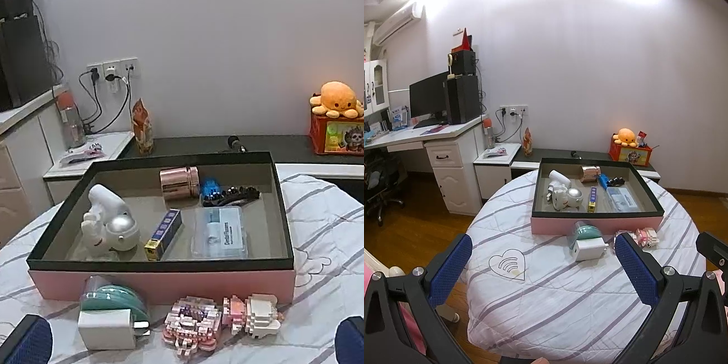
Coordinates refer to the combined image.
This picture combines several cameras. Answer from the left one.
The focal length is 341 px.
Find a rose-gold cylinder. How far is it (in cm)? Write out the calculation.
Position in the image: (179, 179)
Edge pixels: (161, 186), (199, 182)
Apparent size = √((199 − 161)² + (186 − 182)²) = 38 px
Real size ≈ 5.4 cm
Depth = focal length × real size / apparent size = 341 × 5.4 / 38 = 48.5 cm
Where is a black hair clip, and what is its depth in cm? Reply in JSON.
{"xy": [231, 193], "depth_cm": 46.1}
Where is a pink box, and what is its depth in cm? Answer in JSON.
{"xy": [165, 278], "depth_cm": 32.1}
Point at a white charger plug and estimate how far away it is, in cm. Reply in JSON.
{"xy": [110, 329], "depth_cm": 28.7}
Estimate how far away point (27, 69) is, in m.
1.193
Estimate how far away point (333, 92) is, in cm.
111.6
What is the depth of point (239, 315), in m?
0.295
